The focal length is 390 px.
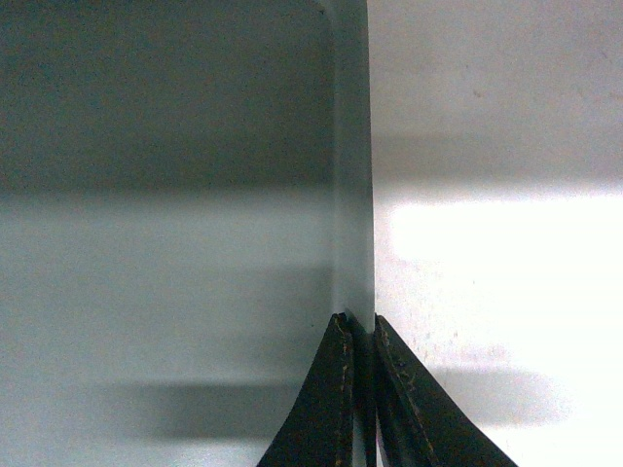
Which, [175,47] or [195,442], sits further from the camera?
[175,47]

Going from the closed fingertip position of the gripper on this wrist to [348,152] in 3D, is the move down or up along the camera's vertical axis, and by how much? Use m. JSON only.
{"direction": "up", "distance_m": 0.049}

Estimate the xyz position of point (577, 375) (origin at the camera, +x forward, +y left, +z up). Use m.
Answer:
(0.107, -0.071, -0.037)

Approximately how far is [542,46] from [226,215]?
0.121 m

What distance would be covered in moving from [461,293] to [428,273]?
0.43 inches

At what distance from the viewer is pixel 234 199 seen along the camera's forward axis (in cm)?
11.3

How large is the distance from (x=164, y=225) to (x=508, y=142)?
0.109m

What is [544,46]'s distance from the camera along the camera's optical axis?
0.133m

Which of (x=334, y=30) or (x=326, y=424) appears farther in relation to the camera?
(x=334, y=30)

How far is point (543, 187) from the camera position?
121mm

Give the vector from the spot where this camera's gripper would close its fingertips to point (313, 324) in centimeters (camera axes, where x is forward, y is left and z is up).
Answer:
(0.4, 1.1, 0.1)

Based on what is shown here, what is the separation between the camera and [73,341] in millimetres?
107

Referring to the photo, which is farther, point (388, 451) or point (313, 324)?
point (313, 324)

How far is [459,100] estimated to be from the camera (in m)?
0.127

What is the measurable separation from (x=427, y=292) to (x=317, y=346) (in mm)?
34

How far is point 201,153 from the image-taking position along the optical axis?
11.7cm

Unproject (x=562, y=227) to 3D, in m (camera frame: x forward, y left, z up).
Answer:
(0.117, -0.072, 0.004)

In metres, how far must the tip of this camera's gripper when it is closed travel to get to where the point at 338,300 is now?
0.010

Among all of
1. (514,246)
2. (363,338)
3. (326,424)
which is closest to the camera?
(326,424)

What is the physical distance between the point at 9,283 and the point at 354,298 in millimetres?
100

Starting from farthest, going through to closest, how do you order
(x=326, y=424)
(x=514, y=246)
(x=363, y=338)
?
1. (x=514, y=246)
2. (x=363, y=338)
3. (x=326, y=424)

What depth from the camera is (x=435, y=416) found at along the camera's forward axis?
67 millimetres

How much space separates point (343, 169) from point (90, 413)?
9.5cm

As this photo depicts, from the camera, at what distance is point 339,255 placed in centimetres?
11.0

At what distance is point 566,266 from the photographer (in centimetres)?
11.4

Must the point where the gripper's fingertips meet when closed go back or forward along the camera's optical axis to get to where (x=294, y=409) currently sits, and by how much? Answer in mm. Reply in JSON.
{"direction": "back", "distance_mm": 33}

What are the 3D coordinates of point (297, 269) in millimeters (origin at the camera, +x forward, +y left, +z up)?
(108, 6, -8)
